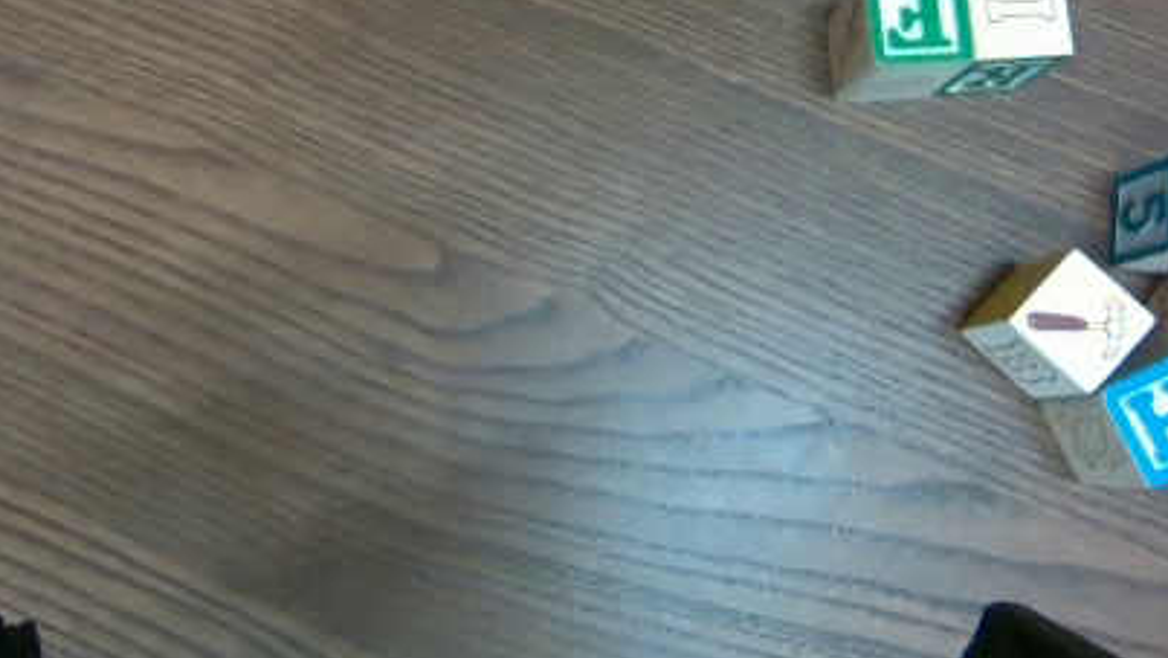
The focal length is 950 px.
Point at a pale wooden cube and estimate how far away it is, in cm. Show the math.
Pixel: (1059, 323)
Endpoints: (1011, 376), (1106, 275)
Size in the image = √((1106 − 1011)² + (376 − 275)²) = 139 px
True size ≈ 3.8 cm
Distance = focal length × true size ÷ size in the image = 950 × 3.8 ÷ 139 = 26.0 cm
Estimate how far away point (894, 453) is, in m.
0.290
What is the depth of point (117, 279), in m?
0.300
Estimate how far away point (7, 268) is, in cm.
30.1
